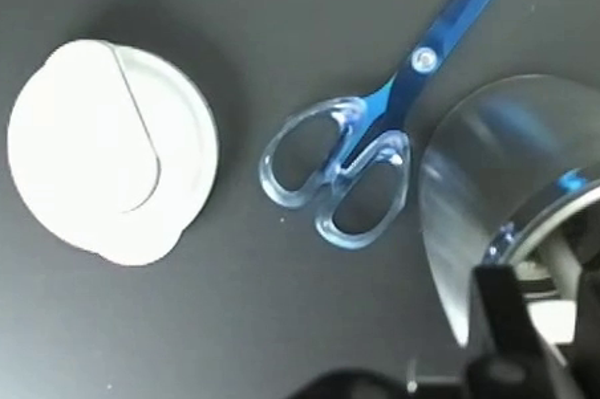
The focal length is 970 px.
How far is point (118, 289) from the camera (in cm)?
43.4
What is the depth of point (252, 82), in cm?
41.5
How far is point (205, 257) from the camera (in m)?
0.431
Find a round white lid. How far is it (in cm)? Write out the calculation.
Location: (110, 126)
Edges: (12, 110), (209, 187)
Size in the image = sqrt((209 - 12)^2 + (187 - 110)^2) = 212 px
Real size ≈ 8.8 cm
Depth = focal length * real size / size in the image = 970 * 8.8 / 212 = 40.3 cm
